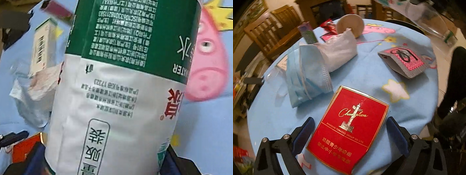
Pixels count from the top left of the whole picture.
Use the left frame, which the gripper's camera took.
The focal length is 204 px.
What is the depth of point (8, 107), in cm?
44.4
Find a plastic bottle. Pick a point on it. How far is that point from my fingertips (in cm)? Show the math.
Where the fingertips would meet: at (100, 145), depth ≈ 12.9 cm
Plastic bottle: at (123, 82), depth ≈ 7.9 cm
Forward = object depth - fingertip depth = 7.9 - 12.9 = -5.0 cm
Right of the fingertips ≈ 0.9 cm
Down from the fingertips ≈ -3.9 cm
Total distance = sqrt(forward^2 + right^2 + down^2) = sqrt((-5.0)^2 + 0.9^2 + (-3.9)^2) = 6.4 cm
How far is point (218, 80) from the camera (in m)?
0.175
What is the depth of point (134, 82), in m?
0.079
